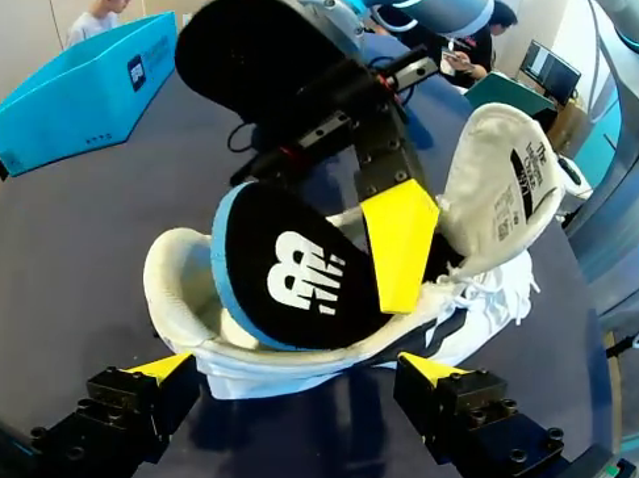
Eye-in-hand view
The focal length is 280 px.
the surface at column 121, row 112 vs the surface at column 396, row 451 depth delta (inches): 5
the surface at column 62, row 233-the surface at column 337, row 65 closer to camera: surface at column 337, row 65
distance camera to the surface at column 471, row 360 (inches): 8
the surface at column 396, row 255 camera range (inches): 4
sensor-to-surface at column 483, row 302 distance (inches): 6
